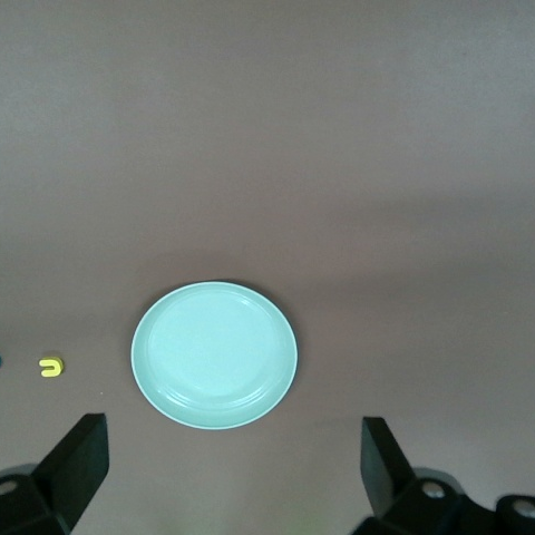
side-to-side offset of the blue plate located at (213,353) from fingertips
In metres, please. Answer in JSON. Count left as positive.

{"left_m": 0.052}

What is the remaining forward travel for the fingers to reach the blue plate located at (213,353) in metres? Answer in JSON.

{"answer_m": 0.366}

